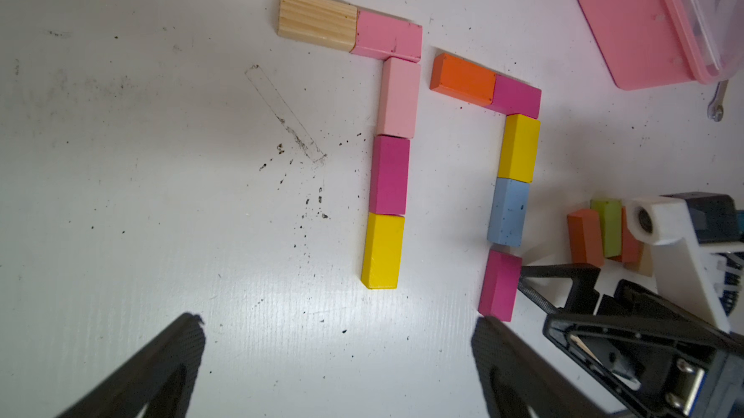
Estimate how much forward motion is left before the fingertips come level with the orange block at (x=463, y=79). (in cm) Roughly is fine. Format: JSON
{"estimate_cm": 20}
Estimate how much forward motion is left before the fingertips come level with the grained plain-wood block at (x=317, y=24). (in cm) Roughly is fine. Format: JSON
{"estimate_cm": 18}
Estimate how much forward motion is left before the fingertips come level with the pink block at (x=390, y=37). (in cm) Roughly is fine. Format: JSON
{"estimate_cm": 19}
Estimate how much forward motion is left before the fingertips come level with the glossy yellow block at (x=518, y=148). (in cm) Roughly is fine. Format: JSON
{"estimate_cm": 19}
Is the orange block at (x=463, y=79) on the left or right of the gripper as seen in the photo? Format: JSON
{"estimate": "right"}
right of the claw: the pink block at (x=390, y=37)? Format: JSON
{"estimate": true}
